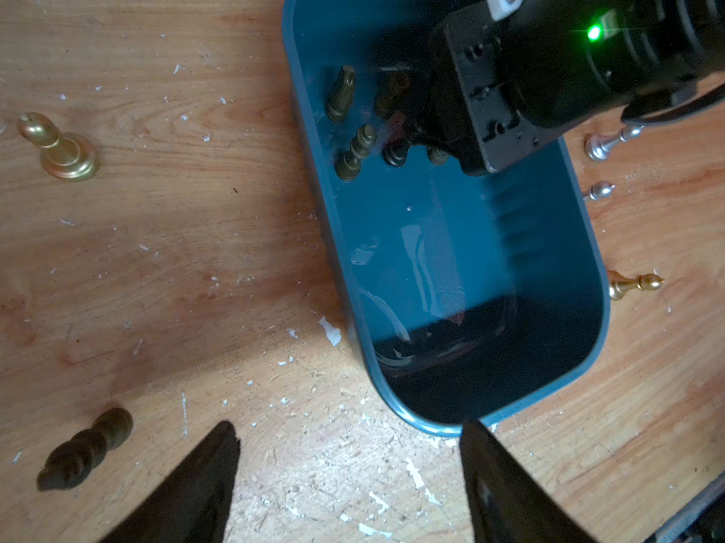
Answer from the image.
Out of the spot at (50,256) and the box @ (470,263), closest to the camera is the spot at (50,256).
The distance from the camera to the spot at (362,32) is 20.5 cm.
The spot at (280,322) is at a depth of 19.0 cm.
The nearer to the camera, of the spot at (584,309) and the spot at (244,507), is the spot at (244,507).
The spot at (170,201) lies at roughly 17.6 cm from the camera.
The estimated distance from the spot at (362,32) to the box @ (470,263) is 17.3 cm.
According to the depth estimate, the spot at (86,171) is 15.8 cm from the camera.
